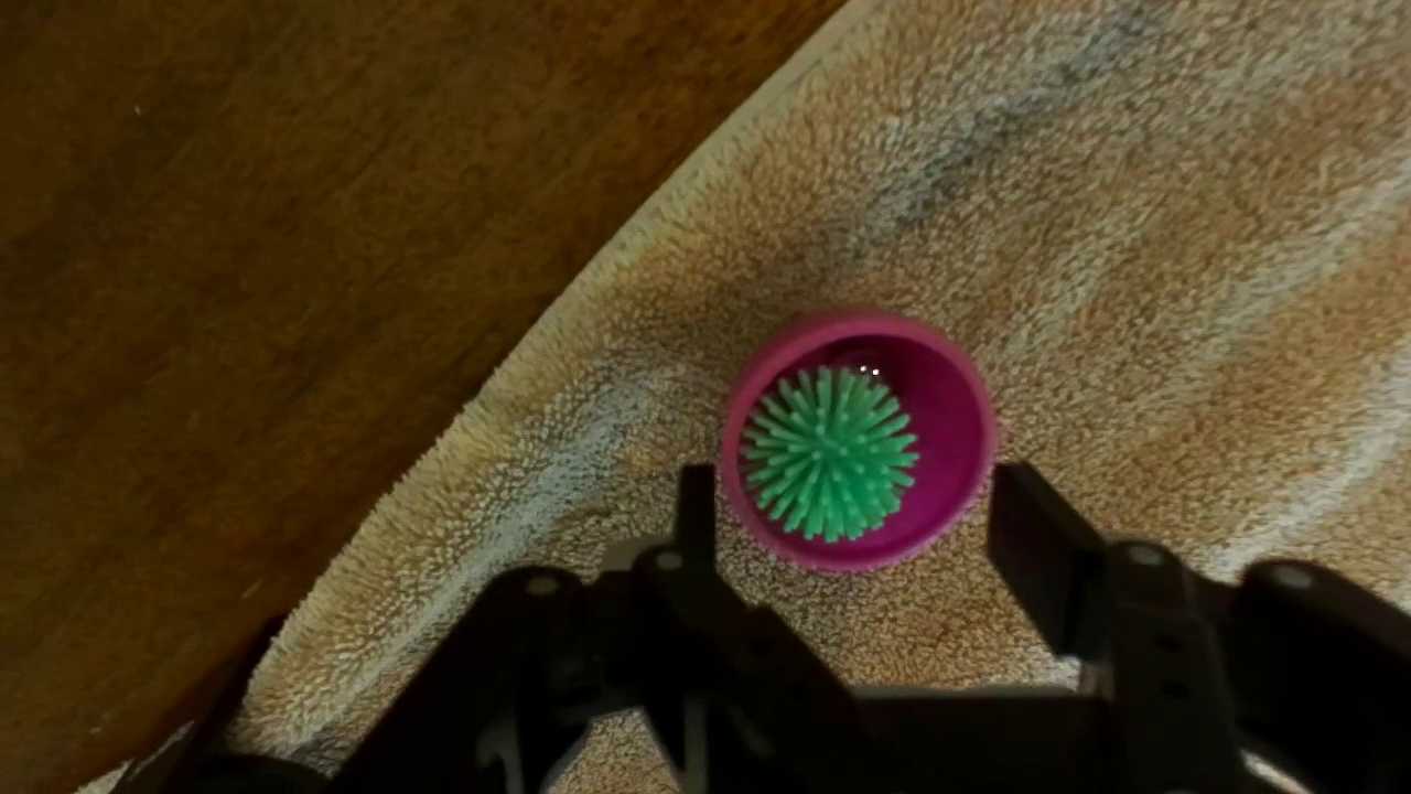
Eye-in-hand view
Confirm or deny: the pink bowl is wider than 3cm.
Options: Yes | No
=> Yes
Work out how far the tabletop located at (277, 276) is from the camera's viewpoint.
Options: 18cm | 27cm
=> 18cm
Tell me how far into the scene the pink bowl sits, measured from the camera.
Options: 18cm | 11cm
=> 18cm
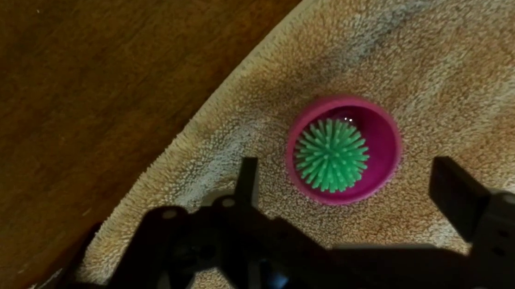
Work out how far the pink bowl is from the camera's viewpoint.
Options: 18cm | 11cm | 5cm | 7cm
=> 18cm
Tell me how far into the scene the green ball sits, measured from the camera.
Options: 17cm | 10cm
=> 17cm
